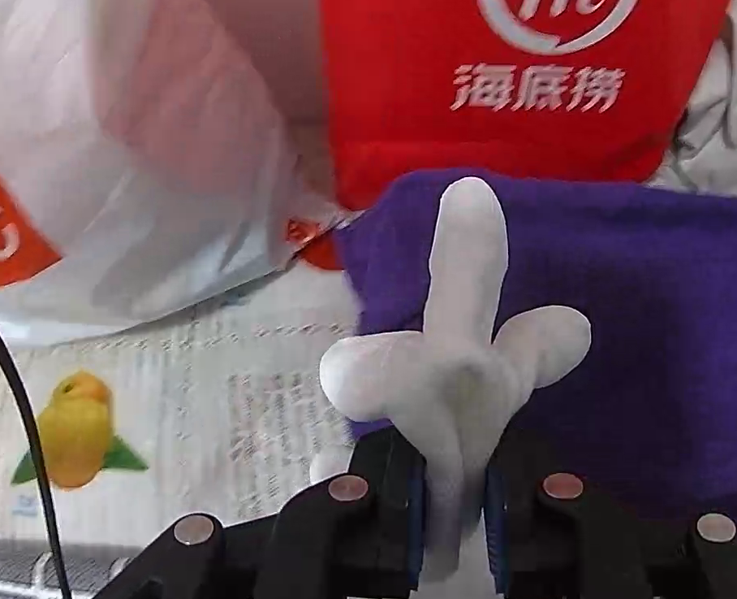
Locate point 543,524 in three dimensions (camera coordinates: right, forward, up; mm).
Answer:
(26, 70, -37)

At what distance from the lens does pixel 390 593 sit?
0.224 feet

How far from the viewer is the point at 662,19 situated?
19.9 cm

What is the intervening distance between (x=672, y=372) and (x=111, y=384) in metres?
0.302

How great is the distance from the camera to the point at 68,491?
0.672 ft

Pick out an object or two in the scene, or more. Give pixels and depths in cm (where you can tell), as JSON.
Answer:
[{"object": "purple towel", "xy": [662, 334], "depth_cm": 24.7}, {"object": "white glove", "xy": [459, 350]}, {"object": "white plastic bag", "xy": [13, 25]}]

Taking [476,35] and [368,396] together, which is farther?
[476,35]

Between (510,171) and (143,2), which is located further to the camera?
(510,171)

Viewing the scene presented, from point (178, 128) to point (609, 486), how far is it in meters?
0.239

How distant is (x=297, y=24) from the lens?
306 mm

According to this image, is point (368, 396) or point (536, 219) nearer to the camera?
point (368, 396)

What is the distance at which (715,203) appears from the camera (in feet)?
0.889

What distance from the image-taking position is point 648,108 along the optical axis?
24.9cm

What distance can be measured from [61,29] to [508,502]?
0.162m

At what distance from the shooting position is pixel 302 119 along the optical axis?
325mm

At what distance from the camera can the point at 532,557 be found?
6.5cm

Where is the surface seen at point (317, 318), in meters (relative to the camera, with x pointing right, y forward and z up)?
(-0.027, 0.265, -0.010)

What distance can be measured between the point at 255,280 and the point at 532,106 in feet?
0.598
